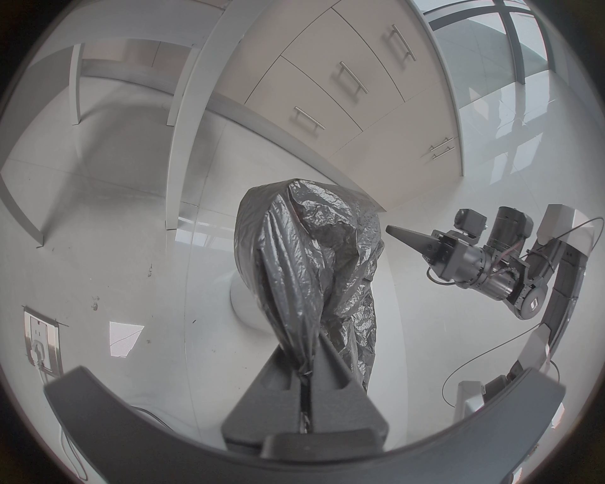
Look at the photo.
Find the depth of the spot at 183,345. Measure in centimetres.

24.8 centimetres

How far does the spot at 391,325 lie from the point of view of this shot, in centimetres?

87.1 centimetres

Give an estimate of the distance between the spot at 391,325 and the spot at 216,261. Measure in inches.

40.7 inches

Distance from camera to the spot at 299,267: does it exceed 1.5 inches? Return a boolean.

true

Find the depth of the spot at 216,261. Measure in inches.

14.4 inches

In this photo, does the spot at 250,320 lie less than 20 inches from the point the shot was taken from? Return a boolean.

true

